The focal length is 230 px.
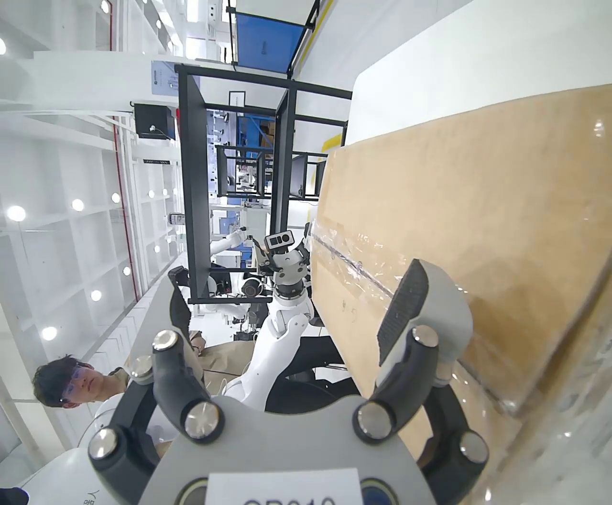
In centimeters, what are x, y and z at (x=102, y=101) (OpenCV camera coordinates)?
(-253.4, -171.8, 268.8)

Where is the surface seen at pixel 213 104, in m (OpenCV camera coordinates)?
(-0.360, -0.531, 0.895)

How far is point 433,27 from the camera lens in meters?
0.348

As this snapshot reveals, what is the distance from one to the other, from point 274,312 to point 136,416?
482 mm

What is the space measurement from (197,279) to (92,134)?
5.052 metres

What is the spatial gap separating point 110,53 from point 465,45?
397.0 centimetres

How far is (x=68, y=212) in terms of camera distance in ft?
11.568

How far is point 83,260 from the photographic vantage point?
12.629 feet

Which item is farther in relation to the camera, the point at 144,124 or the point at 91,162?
the point at 91,162

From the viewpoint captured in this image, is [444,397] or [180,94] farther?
[180,94]

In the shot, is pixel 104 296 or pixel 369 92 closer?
pixel 369 92

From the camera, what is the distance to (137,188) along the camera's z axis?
4751 mm

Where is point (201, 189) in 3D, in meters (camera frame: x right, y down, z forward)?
(-0.402, -0.196, 0.891)

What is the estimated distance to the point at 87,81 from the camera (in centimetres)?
256.3

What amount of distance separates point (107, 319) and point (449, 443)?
6.086 meters

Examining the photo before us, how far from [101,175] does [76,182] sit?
633 mm

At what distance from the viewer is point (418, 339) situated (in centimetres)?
6.7

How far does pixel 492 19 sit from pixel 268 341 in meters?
0.659

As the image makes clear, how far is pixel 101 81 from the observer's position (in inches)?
103.00

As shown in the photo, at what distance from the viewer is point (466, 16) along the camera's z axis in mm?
286

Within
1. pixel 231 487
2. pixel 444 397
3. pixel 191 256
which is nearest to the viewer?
pixel 231 487

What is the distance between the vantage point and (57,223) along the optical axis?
3.336 meters

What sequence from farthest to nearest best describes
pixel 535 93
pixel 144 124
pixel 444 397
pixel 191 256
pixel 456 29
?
pixel 144 124
pixel 191 256
pixel 456 29
pixel 535 93
pixel 444 397
